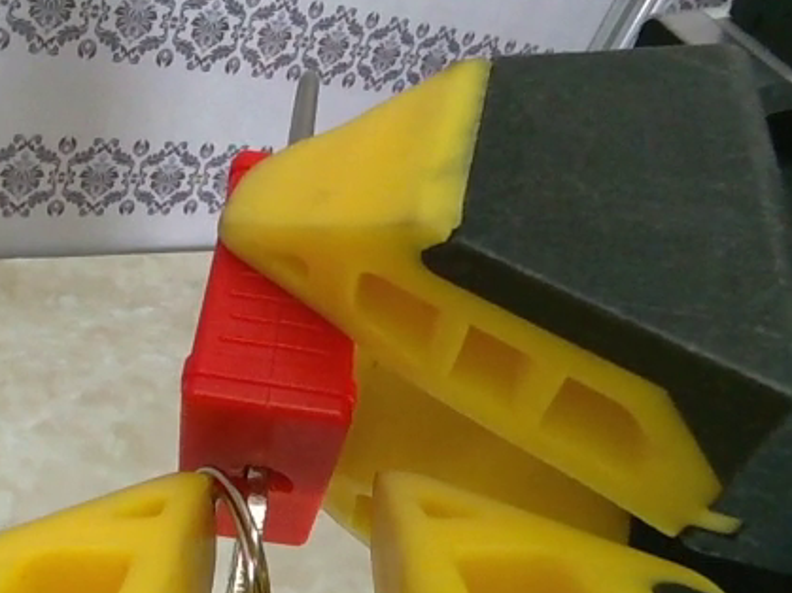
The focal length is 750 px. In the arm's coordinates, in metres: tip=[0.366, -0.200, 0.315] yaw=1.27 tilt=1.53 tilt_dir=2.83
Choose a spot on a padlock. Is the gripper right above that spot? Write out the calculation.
Padlock: pixel (263, 380)
Where the gripper would land: (294, 505)
Gap right in the image ≈ -0.009 m
Gap up in the image ≈ 0.002 m
Image right, in the arm's axes = (cos(yaw), sin(yaw)) = (cos(1.27), sin(1.27)) = (0.296, 0.955)
Image up, in the arm's axes = (-sin(yaw), cos(yaw)) = (-0.955, 0.296)
Move = gap right × image right + gap up × image up = -0.009 × (0.296, 0.955) + 0.002 × (-0.955, 0.296) = (-0.005, -0.008) m
Goal = tip + move = (0.366, -0.200) + (-0.005, -0.008) = (0.361, -0.208) m
Length of the move = √((-0.005)² + (-0.008)²) = 0.009 m
Lined up (within 0.02 m)? 0.009 < 0.02, so yes
